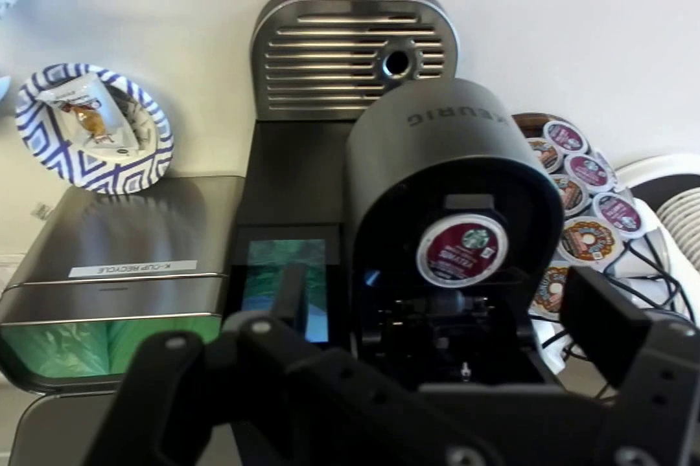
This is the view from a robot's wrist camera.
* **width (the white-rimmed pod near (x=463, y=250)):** 5.1 centimeters
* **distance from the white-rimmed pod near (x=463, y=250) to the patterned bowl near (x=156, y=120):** 36.3 centimeters
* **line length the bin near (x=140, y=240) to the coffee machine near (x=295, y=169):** 19.2 centimeters
